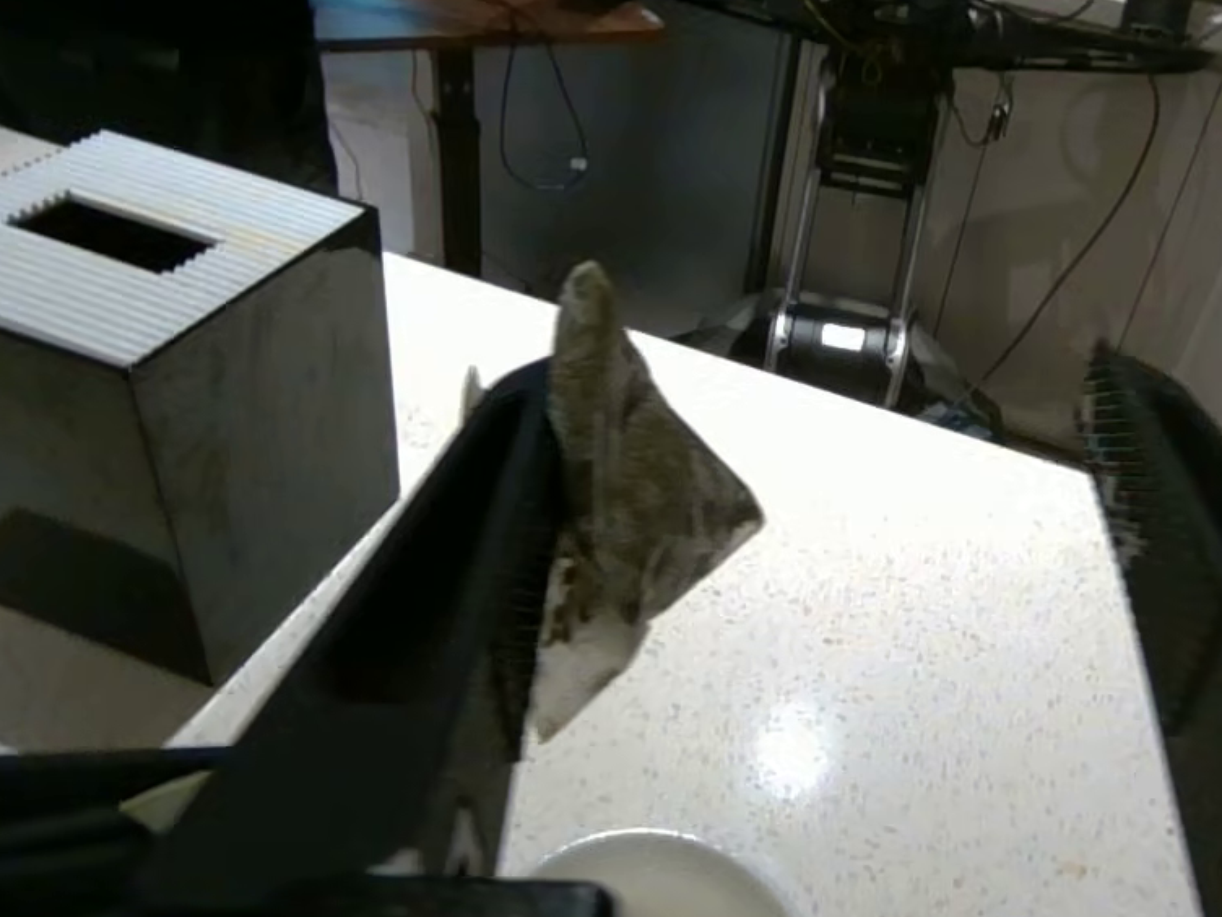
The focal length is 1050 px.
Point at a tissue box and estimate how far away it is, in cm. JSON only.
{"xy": [104, 391], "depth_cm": 32.9}
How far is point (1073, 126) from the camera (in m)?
1.455
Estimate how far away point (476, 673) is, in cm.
8.0
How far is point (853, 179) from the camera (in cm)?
134.9
